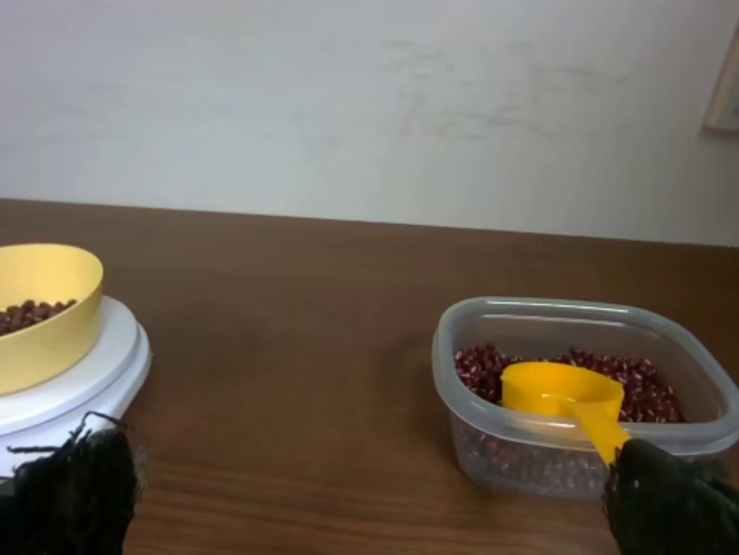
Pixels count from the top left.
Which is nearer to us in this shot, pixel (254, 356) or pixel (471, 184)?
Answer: pixel (254, 356)
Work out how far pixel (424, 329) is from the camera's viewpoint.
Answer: about 42.6 cm
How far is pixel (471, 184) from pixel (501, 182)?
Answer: about 3.4 cm
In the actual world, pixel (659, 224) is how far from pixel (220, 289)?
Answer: about 51.5 cm
